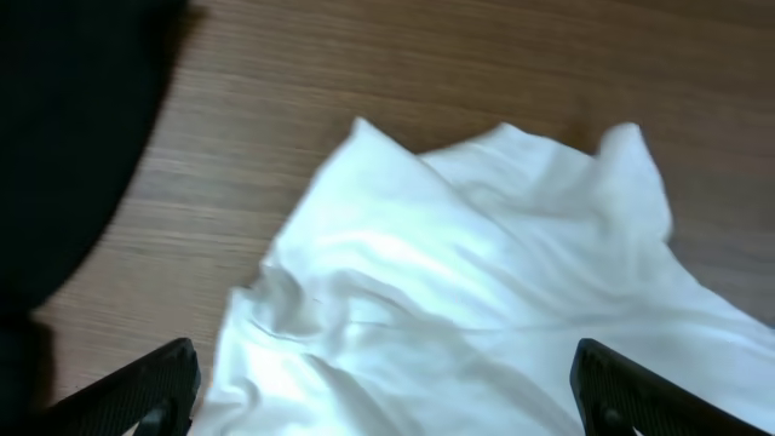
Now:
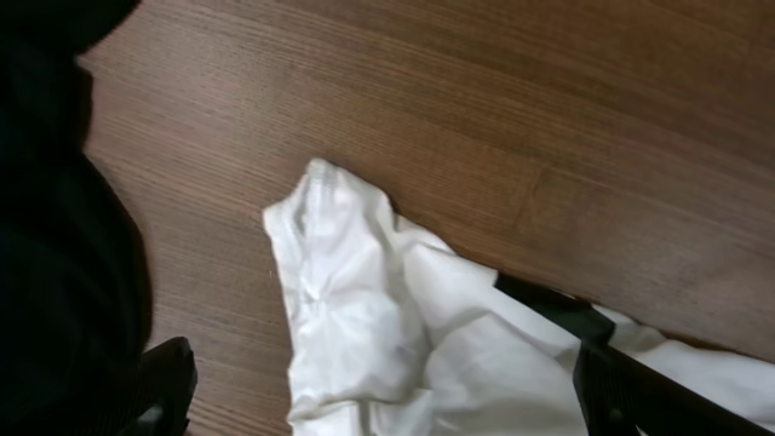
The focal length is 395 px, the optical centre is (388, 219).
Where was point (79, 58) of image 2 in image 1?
[36, 312]
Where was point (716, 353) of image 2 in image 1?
out of view
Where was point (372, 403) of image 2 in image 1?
out of view
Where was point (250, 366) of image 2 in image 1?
out of view
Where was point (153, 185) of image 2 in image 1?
out of view
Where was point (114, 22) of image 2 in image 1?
[74, 266]
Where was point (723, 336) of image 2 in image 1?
out of view
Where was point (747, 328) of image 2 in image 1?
out of view
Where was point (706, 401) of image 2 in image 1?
on the gripper
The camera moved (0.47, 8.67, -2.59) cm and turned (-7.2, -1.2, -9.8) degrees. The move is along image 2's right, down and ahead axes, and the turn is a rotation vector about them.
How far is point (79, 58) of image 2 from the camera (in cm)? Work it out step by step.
Same point in image 1: (36, 312)
Lens distortion: small
With the camera's turn undone = (36, 312) rotated by (7.2, 1.2, 9.8) degrees = (48, 202)
Disparity in y = 202 - 58 = 144 px
Pixels from centre = 202 - 219 = -17 px
Depth = (focal length · move down - pixels from centre · move ahead) / disparity = (395 · 8.67 - (-17) · (-2.59)) / 144 = (3424.65 - 44.03) / 144 = 3380.62 / 144 = 23.5 cm
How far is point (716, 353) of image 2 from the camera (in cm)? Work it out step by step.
Same point in image 1: out of view, so can't triangulate
Depth ≈ 26.0 cm
